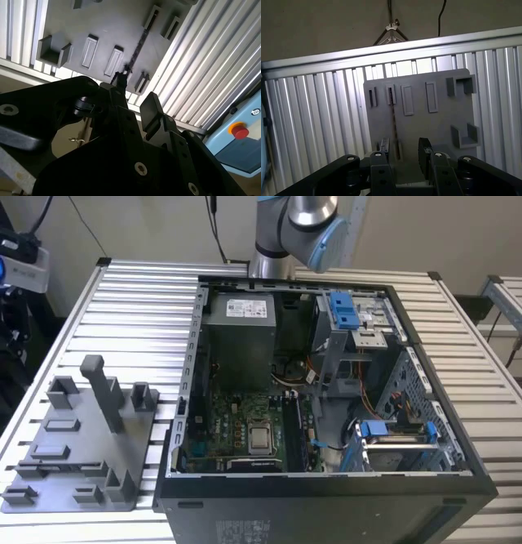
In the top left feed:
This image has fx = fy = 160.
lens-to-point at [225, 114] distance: 37.7 cm
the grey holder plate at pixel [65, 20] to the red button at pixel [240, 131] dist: 38.6 cm
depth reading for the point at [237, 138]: 33.3 cm
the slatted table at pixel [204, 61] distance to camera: 30.8 cm
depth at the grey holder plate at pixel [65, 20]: 25.8 cm
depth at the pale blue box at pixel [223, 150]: 38.3 cm
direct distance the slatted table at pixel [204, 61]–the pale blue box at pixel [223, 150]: 22.5 cm
